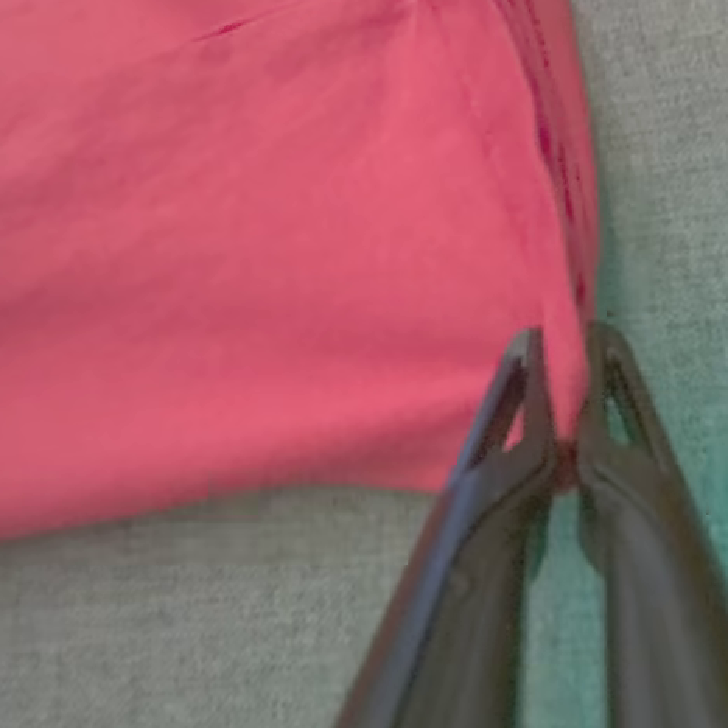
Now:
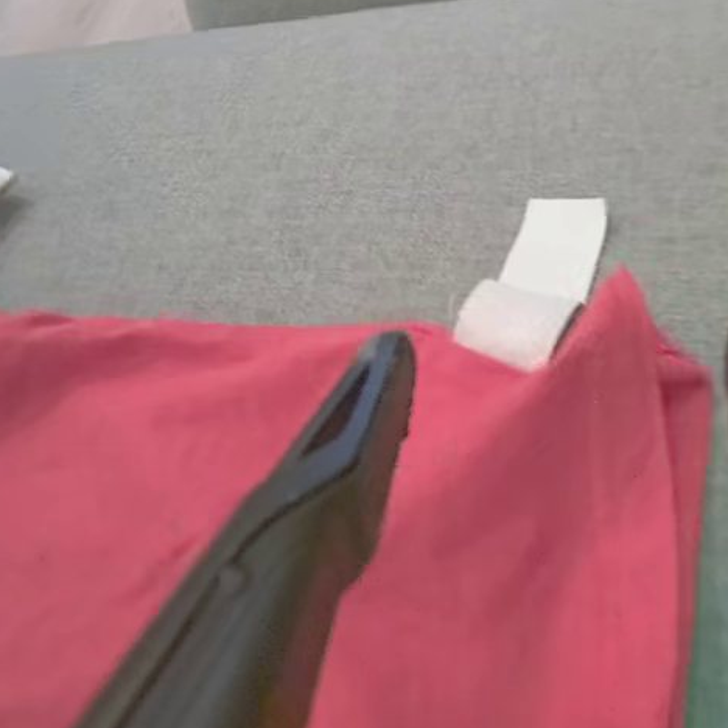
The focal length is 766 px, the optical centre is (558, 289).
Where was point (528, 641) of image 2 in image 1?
out of view
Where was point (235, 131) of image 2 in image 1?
out of view
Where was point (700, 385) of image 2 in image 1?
out of view
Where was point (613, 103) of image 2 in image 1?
out of view
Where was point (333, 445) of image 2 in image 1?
on the gripper
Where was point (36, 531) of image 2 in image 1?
out of view
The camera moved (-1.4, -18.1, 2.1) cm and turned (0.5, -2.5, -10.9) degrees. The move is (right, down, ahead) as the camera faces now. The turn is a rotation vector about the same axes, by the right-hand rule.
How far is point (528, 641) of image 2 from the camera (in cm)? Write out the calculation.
Same point in image 1: out of view, so can't triangulate
Depth: about 14.9 cm
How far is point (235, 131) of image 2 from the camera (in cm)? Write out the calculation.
Same point in image 1: out of view, so can't triangulate
Depth: about 27.2 cm
